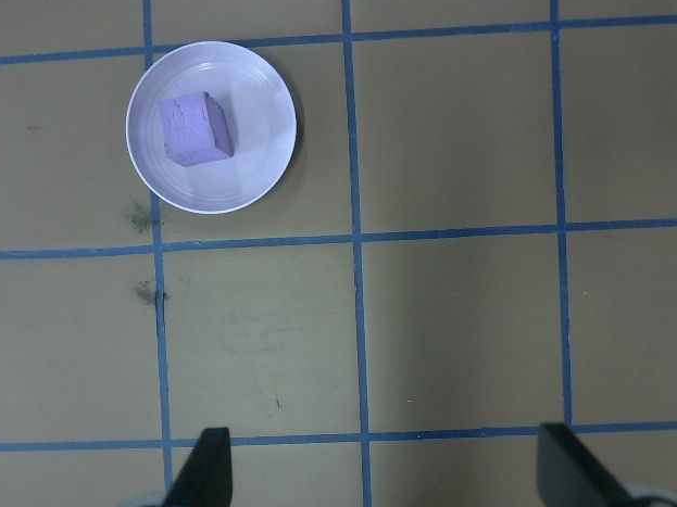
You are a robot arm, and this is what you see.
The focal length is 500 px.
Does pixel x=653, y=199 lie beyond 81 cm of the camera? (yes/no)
no

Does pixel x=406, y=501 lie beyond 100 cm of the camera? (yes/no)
no

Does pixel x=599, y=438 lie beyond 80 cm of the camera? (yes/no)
no

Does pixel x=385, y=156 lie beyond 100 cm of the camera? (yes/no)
no

